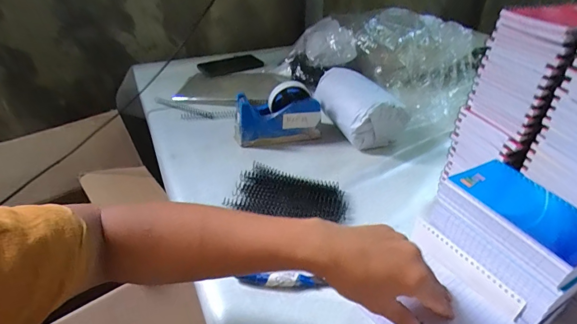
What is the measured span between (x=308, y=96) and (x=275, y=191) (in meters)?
0.20

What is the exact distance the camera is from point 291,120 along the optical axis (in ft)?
2.13

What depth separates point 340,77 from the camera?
69.7cm

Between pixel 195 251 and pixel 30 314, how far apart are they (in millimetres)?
115

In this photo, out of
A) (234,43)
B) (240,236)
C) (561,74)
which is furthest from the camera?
(234,43)

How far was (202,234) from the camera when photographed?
0.29m

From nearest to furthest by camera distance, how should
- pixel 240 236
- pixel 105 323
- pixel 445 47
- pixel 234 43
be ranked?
pixel 240 236 < pixel 105 323 < pixel 445 47 < pixel 234 43

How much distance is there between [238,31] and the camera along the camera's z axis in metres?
1.10

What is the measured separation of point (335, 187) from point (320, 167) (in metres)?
0.06

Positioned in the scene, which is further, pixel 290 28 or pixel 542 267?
pixel 290 28

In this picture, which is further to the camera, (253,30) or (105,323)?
(253,30)

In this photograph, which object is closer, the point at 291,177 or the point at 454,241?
the point at 454,241

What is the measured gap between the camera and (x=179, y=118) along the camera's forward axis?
73.9 cm

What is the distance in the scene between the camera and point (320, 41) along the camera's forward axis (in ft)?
2.77

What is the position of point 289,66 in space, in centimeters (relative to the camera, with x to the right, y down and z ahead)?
(0.2, -24.2, 88.6)

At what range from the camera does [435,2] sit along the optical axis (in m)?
1.40

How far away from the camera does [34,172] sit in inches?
28.35

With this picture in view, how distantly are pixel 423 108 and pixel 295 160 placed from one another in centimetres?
32.2

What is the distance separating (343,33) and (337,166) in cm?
35.0

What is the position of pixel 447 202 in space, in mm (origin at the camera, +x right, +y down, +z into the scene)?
(170, 43, 376)

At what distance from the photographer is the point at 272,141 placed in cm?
66.1

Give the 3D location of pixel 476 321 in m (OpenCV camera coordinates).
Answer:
(0.178, 0.152, 0.333)

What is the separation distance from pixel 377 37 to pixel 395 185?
0.35 meters
